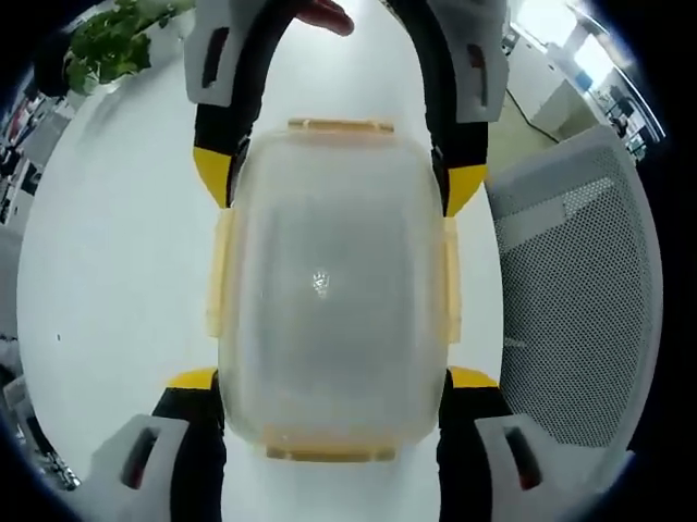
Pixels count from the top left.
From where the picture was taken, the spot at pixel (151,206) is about 179 millimetres away.
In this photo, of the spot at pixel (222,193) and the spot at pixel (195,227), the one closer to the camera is the spot at pixel (222,193).
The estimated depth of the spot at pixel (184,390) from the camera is 68 millimetres.
